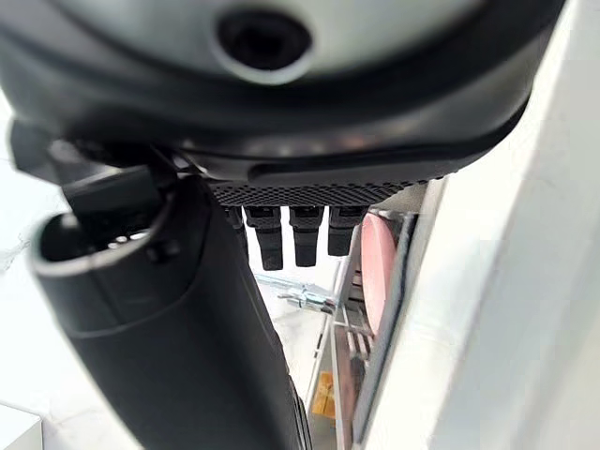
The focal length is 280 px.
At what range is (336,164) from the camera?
6.4 cm

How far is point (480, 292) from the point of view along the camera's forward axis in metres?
0.123

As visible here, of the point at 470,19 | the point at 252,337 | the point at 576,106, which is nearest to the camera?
the point at 470,19

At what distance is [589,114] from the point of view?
0.317 ft

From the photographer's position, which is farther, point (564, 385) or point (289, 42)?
point (564, 385)

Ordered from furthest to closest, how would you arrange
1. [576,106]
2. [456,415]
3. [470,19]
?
[456,415], [576,106], [470,19]

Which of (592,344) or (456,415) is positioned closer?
(592,344)

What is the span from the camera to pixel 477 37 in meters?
0.046

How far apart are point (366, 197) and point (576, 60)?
0.291 feet

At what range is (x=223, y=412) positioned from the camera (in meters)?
0.062

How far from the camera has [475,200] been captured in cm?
13.8

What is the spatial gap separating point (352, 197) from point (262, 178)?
0.135 feet

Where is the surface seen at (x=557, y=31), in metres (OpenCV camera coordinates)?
(0.093, -0.074, 0.100)

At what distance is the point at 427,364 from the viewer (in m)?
0.151

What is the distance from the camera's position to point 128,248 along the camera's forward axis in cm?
4.7

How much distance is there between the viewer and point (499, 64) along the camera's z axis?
0.050 meters

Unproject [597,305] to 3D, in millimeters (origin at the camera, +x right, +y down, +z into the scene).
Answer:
(106, 25, 99)

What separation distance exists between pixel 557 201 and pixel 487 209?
26 millimetres

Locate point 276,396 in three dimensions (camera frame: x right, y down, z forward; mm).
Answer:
(-6, 43, 75)

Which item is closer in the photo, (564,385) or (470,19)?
(470,19)

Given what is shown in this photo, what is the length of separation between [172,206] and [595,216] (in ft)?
0.445

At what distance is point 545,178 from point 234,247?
0.381ft

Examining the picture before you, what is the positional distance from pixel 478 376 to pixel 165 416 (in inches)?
4.99
